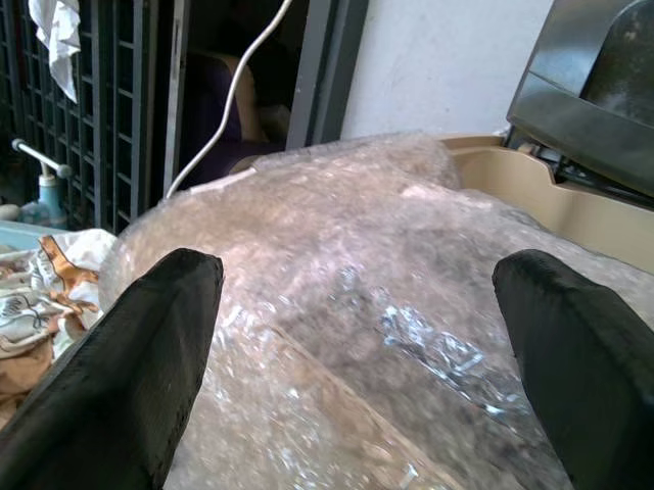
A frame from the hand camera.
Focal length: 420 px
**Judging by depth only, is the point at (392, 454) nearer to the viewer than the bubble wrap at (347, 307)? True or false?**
true

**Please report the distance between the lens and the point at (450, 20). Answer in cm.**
Maybe 63.3 cm.

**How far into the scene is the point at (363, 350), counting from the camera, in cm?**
12.0 cm from the camera.

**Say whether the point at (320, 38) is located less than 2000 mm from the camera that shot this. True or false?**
true

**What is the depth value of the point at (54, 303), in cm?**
Its depth is about 46.3 cm.

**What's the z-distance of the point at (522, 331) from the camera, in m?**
Estimated at 0.090 m.

